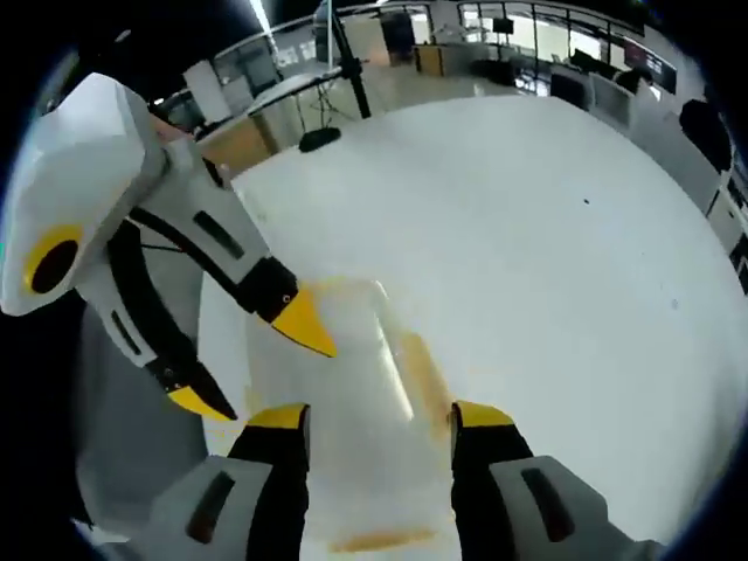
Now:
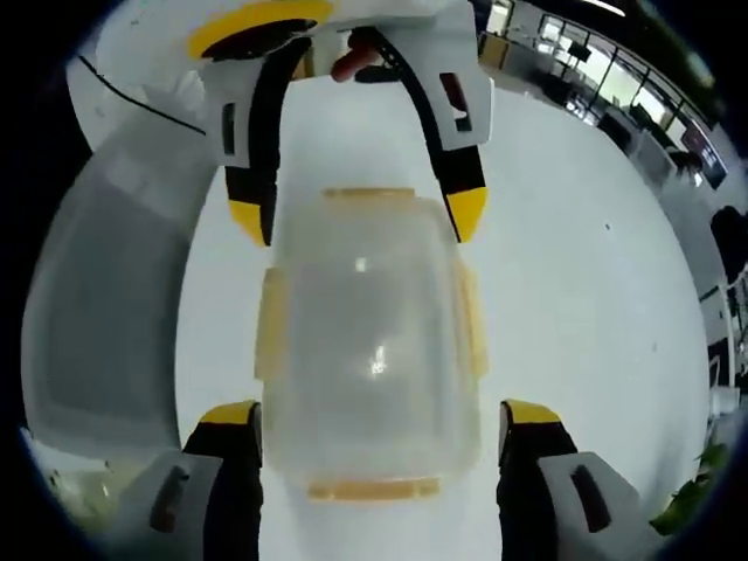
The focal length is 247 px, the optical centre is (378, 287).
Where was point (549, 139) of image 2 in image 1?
[501, 135]
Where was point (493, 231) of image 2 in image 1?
[460, 269]
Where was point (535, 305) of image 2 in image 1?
[522, 329]
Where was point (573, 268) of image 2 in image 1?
[557, 269]
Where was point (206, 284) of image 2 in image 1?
hidden
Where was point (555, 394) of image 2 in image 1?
[567, 410]
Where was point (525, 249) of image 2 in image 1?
[498, 274]
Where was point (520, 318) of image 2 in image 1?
[507, 350]
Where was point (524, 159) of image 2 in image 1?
[478, 171]
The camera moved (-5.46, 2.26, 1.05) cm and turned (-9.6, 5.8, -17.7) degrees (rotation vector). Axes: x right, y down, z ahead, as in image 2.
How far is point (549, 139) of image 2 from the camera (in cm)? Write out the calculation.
In image 1: (501, 135)
Lens distortion: too large to triangulate
Depth by eye ≈ 35.6 cm
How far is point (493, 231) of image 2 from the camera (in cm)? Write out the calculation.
In image 1: (460, 269)
Lens distortion: too large to triangulate
Depth by eye ≈ 23.8 cm
